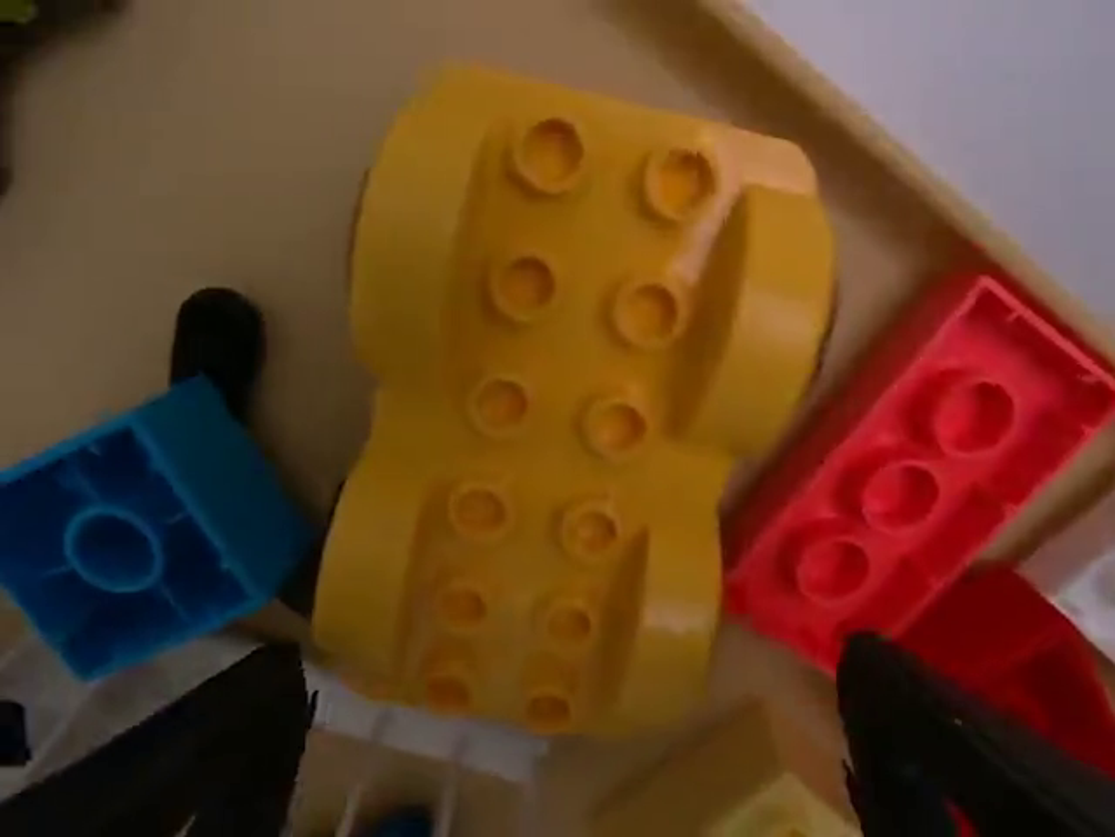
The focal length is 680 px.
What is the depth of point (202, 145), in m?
0.101
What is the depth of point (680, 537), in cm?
9.8
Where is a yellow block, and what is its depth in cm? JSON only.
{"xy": [594, 278], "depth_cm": 8.6}
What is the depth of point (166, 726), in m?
0.067
